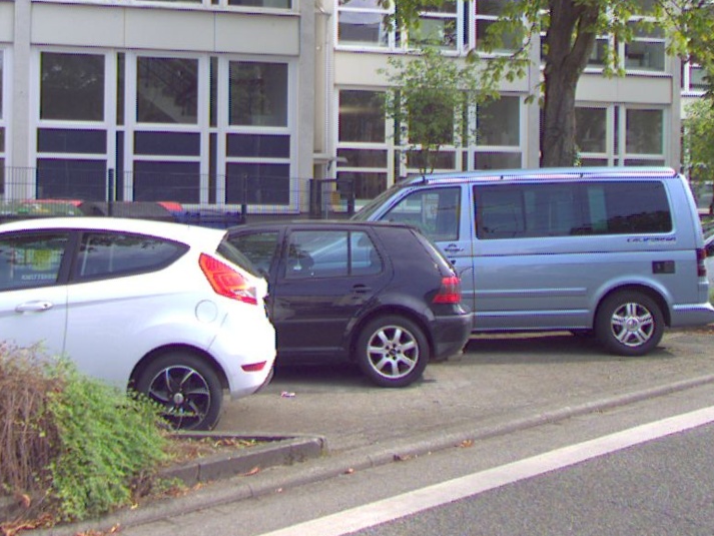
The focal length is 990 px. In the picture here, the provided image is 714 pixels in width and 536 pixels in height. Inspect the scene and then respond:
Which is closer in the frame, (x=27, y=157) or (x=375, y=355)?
(x=375, y=355)

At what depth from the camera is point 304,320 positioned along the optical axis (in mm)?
8855

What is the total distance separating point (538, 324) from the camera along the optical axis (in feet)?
36.6

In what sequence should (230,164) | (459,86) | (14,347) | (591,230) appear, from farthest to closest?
(459,86)
(230,164)
(591,230)
(14,347)

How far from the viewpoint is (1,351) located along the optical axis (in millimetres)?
6390

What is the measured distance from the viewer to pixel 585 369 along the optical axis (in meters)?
9.84

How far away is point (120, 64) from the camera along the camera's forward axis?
2002 cm

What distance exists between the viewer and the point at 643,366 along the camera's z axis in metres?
10.1

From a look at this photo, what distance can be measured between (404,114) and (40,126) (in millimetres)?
7592

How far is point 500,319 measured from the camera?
11130mm

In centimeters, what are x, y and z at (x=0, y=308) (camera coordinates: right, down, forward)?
(-238, 27, 640)

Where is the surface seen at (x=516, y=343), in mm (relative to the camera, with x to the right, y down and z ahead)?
(1734, 803, 11745)

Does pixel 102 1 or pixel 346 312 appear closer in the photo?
pixel 346 312

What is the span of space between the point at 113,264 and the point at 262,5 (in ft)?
39.2

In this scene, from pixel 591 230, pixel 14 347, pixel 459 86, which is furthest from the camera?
pixel 459 86

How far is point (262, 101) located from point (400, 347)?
13602mm

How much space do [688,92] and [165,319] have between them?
100 feet

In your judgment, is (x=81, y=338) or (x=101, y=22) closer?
(x=81, y=338)

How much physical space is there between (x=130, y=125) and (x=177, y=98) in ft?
15.4

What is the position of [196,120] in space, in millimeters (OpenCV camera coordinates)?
(-3027, -2660, 18468)

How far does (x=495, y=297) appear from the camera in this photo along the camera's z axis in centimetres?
1111

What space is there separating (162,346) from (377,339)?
3210mm

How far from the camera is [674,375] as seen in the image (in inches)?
376
